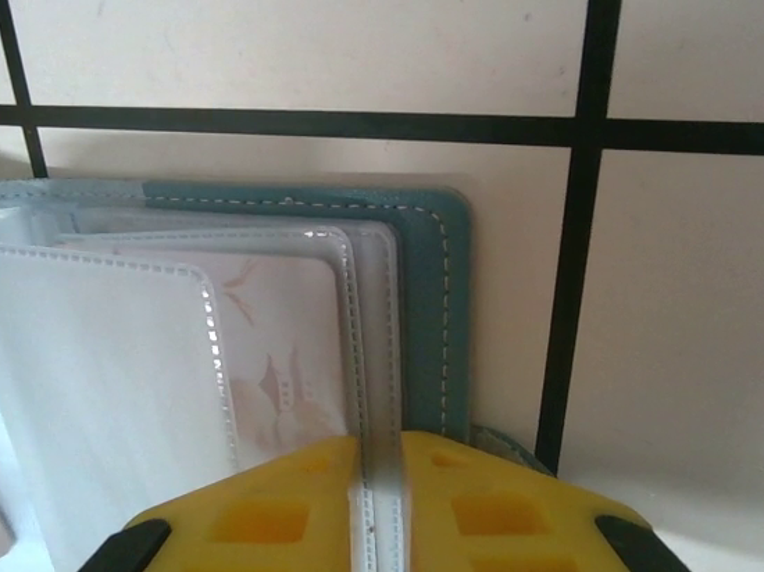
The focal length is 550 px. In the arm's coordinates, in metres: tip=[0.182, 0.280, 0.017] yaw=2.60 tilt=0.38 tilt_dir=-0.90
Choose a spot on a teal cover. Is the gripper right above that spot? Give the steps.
Teal cover: pixel (427, 297)
Spot straight below the gripper: (379, 463)
Gap right in the image ≈ 0.007 m
Gap up in the image ≈ 0.031 m
Image right, in the arm's axes = (cos(yaw), sin(yaw)) = (cos(2.60), sin(2.60)) = (-0.857, 0.516)
Image up, in the arm's axes = (-sin(yaw), cos(yaw)) = (-0.516, -0.857)
Move = gap right × image right + gap up × image up = 0.007 × (-0.857, 0.516) + 0.031 × (-0.516, -0.857) = (-0.022, -0.023) m
Goal = tip + move = (0.182, 0.280) + (-0.022, -0.023) = (0.160, 0.257) m
Distance to move = √((-0.022)² + (-0.023)²) = 0.032 m
Lined up (within 0.02 m)? 0.032 ≥ 0.02, so no
